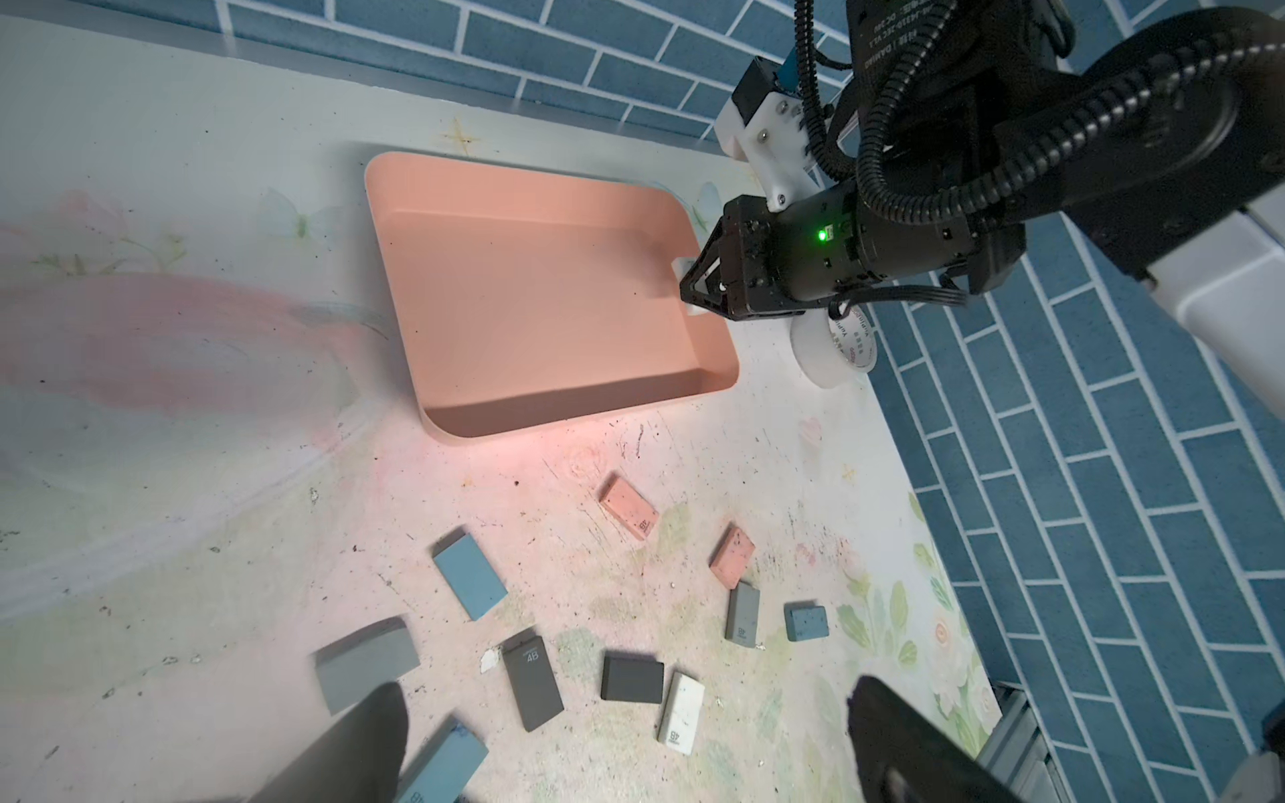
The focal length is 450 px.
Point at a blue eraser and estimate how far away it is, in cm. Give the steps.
Pixel: (470, 575)
Edge pixels: (450, 545), (491, 608)
Size in the image = √((491 − 450)² + (608 − 545)²) = 75 px
True size ≈ 4.4 cm
Distance from the camera = focal length × true size ÷ size in the image = 450 × 4.4 ÷ 75 = 26.4 cm
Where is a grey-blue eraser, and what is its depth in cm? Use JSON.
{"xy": [372, 656], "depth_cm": 24.1}
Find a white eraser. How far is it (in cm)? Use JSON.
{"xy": [680, 721], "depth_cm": 32.2}
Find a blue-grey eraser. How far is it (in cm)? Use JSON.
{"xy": [439, 773], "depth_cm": 24.3}
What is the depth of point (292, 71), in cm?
31.4
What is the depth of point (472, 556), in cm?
28.0
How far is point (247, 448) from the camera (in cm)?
24.4
